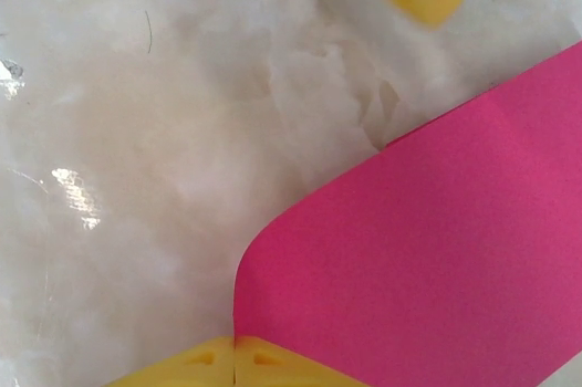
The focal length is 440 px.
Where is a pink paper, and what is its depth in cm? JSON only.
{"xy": [426, 275], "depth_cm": 13.0}
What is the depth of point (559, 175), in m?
0.142
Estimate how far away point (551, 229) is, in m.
0.137
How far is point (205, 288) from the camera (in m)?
0.127
